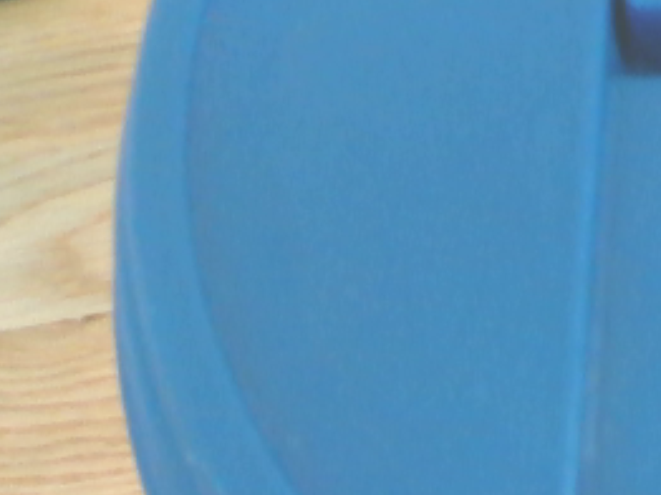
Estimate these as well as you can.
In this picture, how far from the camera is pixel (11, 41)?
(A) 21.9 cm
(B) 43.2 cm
B
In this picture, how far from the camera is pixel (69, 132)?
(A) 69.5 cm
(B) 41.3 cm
B
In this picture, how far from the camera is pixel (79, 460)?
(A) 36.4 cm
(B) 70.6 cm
A
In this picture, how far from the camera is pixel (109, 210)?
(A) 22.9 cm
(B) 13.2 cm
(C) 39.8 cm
C
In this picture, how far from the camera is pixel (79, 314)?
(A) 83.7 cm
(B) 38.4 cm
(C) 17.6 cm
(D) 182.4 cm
B
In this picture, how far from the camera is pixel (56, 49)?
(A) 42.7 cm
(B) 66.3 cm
A
